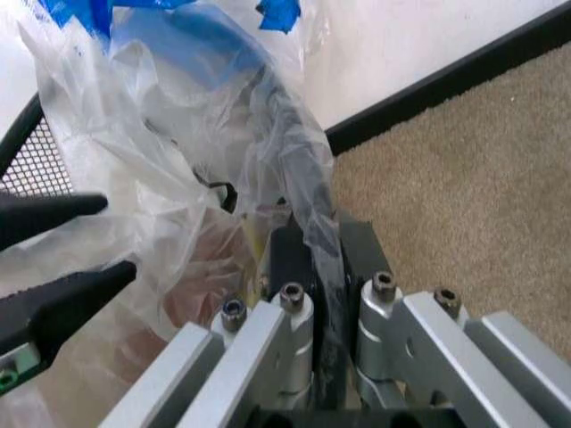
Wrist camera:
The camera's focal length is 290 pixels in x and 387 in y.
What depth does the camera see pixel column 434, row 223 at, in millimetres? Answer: Depth: 417 millimetres.
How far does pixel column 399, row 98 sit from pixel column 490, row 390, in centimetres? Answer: 47.7 centimetres
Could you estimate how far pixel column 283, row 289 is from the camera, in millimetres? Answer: About 87 millimetres.
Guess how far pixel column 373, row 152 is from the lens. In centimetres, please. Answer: The camera is 50.8 centimetres from pixel column 373, row 152.
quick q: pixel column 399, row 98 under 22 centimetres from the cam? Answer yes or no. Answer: No
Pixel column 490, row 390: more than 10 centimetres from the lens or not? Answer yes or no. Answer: No
